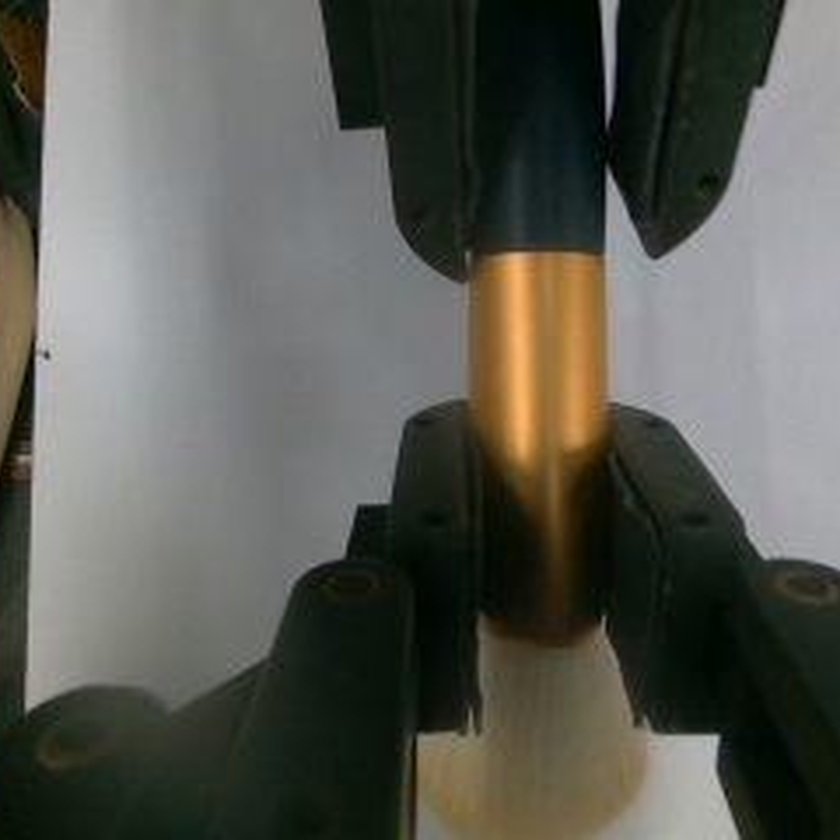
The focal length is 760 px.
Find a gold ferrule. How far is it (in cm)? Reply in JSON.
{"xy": [540, 404], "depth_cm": 7.7}
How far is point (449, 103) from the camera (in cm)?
6.9
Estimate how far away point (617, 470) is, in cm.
8.0
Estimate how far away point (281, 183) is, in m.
0.151
